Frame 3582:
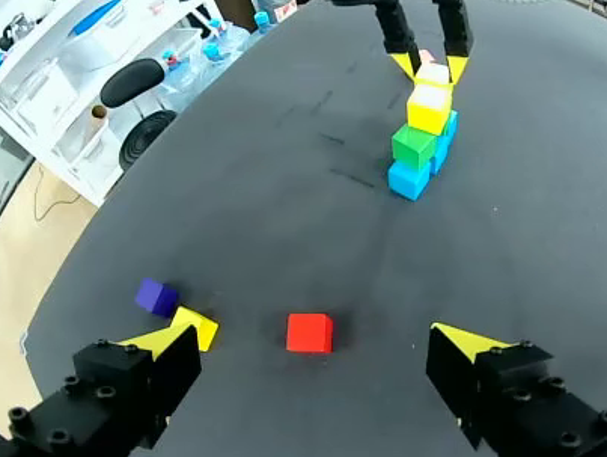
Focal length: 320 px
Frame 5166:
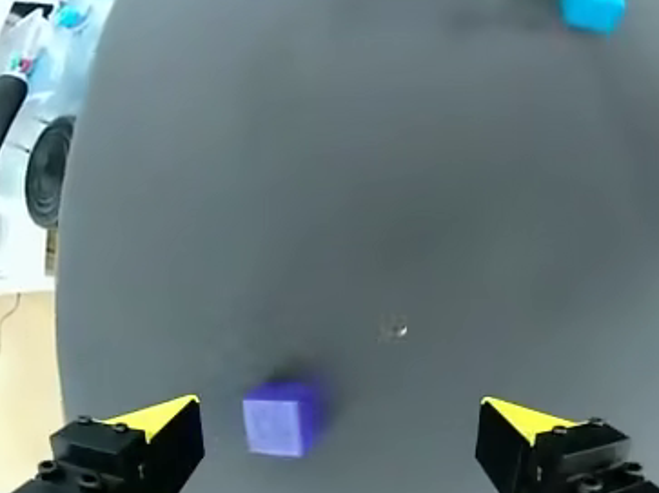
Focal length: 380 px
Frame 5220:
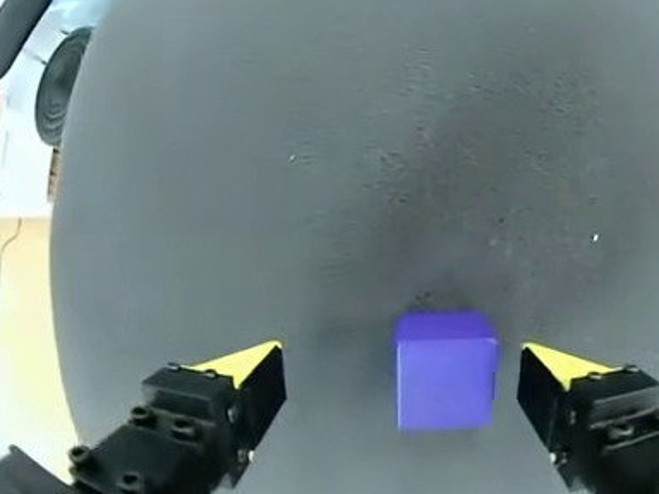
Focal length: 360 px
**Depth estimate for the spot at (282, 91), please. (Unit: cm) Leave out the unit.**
13.1

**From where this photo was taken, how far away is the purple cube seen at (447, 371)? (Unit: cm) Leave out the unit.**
9.6

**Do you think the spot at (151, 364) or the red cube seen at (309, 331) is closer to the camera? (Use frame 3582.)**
spot at (151, 364)

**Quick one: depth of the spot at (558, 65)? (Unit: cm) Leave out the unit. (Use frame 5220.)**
10.5

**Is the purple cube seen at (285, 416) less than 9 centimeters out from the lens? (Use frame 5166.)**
No

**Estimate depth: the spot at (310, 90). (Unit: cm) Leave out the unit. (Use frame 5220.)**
12.8

